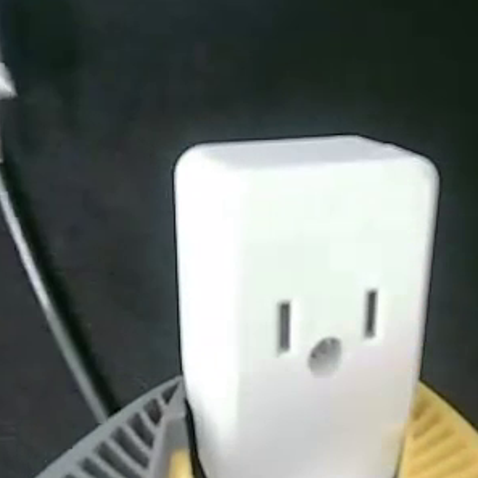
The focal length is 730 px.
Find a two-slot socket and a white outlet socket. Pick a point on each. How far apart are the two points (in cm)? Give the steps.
Two-slot socket: at (322, 359), depth ≈ 10.9 cm
White outlet socket: at (304, 234), depth ≈ 10.0 cm
Offset in the image plane ≈ 1.8 cm
Depth offset = 10.9 - 10.0 = 0.9 cm
Straight-line distance = √(offset in the image plane² + depth offset²) = √(1.8² + 0.9²) = 2.0 cm
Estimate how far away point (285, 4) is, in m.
0.15
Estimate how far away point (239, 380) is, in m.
0.10
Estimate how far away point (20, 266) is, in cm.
17.9
